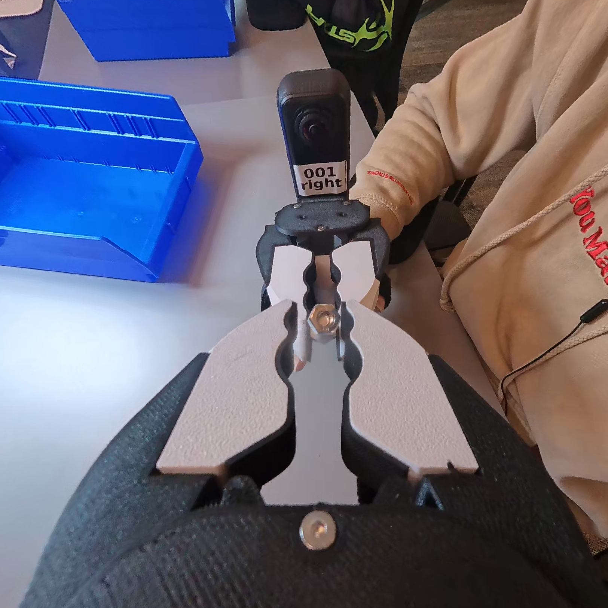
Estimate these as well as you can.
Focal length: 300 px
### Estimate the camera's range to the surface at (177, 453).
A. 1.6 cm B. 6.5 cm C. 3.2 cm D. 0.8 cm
B

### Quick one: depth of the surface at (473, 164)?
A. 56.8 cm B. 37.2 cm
B

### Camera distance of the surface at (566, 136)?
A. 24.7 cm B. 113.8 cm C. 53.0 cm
A

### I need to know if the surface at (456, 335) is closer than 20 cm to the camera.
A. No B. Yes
A

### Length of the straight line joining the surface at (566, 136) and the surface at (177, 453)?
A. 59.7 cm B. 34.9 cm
B

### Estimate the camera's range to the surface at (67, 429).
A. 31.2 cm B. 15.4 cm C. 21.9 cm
A

